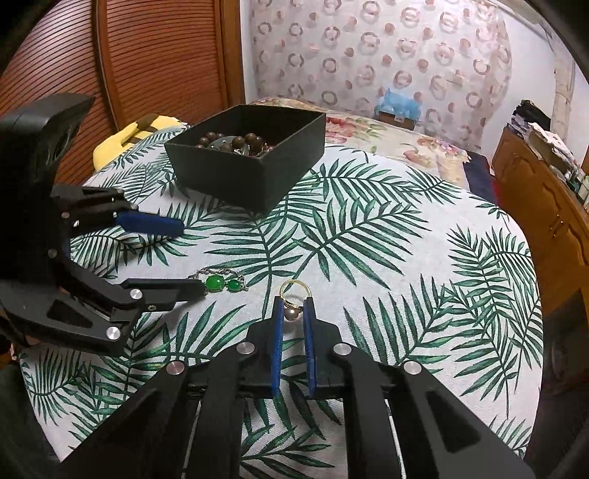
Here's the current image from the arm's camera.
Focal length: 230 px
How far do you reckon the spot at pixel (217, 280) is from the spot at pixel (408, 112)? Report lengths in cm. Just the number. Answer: 197.2
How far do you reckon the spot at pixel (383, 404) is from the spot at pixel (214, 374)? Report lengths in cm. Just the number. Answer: 5.4
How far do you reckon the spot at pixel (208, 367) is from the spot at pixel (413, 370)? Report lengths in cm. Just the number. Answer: 7.2
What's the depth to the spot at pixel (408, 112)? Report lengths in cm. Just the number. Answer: 143.2
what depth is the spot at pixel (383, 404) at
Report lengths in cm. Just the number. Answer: 5.1
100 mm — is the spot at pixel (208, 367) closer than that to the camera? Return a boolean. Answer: True
